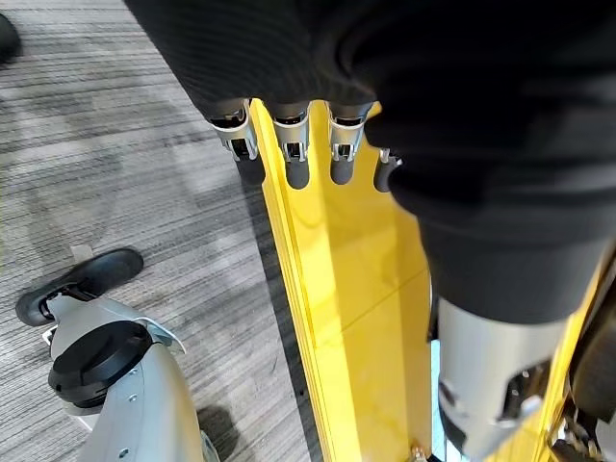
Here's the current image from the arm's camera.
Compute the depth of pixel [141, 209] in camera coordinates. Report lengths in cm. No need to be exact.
Roughly 55 cm.
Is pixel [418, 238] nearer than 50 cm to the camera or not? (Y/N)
N
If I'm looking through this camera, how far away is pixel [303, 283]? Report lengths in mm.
I'd say 560 mm.
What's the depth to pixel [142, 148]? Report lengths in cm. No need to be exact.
I'd estimate 54 cm.
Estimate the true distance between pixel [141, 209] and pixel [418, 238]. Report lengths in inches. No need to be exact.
Just about 24 in.
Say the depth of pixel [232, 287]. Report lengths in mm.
Close to 674 mm.
